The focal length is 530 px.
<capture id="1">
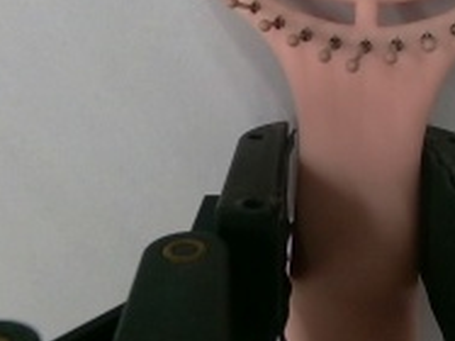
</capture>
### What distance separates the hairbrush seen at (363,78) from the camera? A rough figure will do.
Looking through the camera, the hairbrush seen at (363,78) is about 0.07 meters away.

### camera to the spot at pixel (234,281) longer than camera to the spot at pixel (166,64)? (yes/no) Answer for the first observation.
No

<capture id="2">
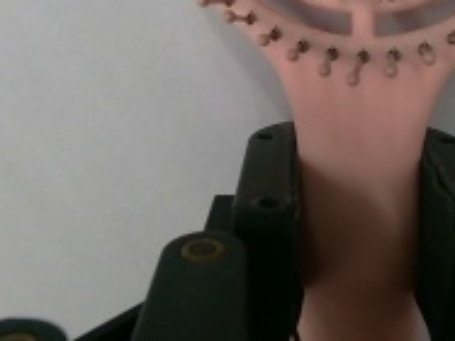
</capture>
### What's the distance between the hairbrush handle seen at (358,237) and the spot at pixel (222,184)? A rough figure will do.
The distance of the hairbrush handle seen at (358,237) from the spot at pixel (222,184) is about 0.04 meters.

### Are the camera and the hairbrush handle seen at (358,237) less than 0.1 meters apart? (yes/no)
Yes

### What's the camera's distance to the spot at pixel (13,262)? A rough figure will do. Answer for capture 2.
By my estimate, the spot at pixel (13,262) is 0.13 meters from the camera.

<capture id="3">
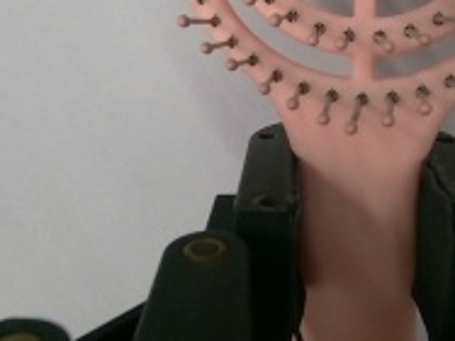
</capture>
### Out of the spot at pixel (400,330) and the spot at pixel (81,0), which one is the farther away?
Of the spot at pixel (400,330) and the spot at pixel (81,0), the one farther from the camera is the spot at pixel (81,0).

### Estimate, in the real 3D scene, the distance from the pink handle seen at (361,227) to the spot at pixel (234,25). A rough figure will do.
From the pink handle seen at (361,227) to the spot at pixel (234,25) it is 0.04 meters.

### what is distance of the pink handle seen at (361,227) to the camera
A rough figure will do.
Along the camera's viewing axis, the pink handle seen at (361,227) is 0.08 meters out.

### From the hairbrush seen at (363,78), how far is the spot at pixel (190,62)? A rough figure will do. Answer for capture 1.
distance from the hairbrush seen at (363,78) to the spot at pixel (190,62) is roughly 0.05 meters

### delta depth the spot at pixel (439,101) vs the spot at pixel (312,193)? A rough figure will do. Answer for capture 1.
Compared with the spot at pixel (312,193), the spot at pixel (439,101) is farther from the lens by 0.02 meters.

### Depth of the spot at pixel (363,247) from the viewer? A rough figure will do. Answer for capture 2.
By my estimate, the spot at pixel (363,247) is 0.08 meters from the camera.

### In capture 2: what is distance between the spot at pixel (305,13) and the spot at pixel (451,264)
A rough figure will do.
distance from the spot at pixel (305,13) to the spot at pixel (451,264) is roughly 0.04 meters

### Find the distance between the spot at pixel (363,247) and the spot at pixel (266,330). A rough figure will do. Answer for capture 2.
The segment joining the spot at pixel (363,247) and the spot at pixel (266,330) has a length of 0.02 meters.

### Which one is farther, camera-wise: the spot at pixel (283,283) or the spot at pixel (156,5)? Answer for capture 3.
Of the two, the spot at pixel (283,283) and the spot at pixel (156,5), the farther is the spot at pixel (156,5).

